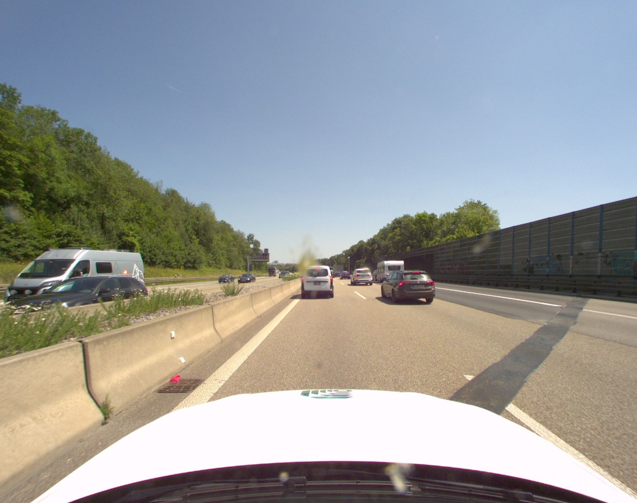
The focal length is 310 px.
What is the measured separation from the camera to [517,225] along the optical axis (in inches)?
991

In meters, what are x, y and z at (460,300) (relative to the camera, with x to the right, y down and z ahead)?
(6.47, 2.23, 14.05)

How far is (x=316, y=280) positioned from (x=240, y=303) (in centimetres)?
779

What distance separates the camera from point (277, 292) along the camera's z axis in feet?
50.6

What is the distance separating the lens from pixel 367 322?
28.1 ft

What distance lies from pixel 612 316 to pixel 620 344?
4.62m

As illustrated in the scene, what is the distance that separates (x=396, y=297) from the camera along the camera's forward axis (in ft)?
44.8

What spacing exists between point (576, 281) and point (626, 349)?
16.9 m

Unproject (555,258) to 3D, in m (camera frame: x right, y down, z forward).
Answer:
(15.85, 0.51, 20.79)

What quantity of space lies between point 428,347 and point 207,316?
172 inches

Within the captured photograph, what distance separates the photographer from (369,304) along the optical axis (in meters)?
13.0

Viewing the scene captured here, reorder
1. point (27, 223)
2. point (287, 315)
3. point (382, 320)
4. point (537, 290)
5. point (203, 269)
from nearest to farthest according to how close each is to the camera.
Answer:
1. point (382, 320)
2. point (287, 315)
3. point (537, 290)
4. point (27, 223)
5. point (203, 269)

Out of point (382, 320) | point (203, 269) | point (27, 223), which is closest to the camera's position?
point (382, 320)

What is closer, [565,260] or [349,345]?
[349,345]

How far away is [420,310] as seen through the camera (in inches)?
431

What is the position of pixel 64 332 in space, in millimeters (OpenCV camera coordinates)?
(-2957, 937, 3639)

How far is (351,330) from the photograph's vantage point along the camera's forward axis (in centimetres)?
762

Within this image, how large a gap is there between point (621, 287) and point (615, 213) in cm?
452

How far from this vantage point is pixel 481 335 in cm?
678

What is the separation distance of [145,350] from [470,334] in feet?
20.6

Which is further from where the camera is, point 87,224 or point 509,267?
point 87,224

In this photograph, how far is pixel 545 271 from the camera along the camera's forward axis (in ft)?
71.2
